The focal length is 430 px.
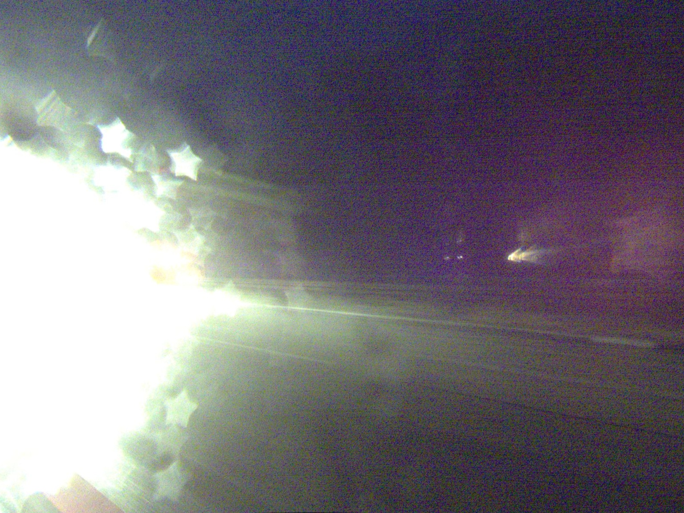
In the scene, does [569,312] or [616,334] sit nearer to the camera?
[616,334]

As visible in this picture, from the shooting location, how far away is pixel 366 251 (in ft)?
118

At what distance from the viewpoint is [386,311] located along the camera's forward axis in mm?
10968

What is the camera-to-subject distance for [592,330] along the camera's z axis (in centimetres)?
816

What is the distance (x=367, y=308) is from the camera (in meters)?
11.4

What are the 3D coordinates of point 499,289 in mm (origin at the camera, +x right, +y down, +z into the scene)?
(3403, 691, 9564)

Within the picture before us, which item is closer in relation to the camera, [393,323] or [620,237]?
[393,323]

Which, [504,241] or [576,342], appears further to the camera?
[504,241]

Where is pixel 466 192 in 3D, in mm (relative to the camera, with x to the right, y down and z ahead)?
(9574, -4842, 33768)

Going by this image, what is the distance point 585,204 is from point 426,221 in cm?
1172

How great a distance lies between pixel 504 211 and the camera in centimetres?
3088

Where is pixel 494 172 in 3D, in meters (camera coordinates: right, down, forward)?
(10.80, -5.77, 31.19)

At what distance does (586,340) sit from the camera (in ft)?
26.5

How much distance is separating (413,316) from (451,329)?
3.16 feet

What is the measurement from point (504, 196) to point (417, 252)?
8057 mm

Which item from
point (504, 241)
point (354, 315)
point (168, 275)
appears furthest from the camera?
point (504, 241)

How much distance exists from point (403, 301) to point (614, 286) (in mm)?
4669

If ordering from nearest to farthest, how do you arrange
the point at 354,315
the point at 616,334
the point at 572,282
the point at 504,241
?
the point at 616,334
the point at 572,282
the point at 354,315
the point at 504,241

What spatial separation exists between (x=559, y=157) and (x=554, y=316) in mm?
26755

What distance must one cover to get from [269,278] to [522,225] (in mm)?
22462

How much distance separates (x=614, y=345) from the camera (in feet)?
25.6

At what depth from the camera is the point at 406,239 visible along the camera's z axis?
40425mm

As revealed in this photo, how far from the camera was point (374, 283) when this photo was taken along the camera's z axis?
11.6 m
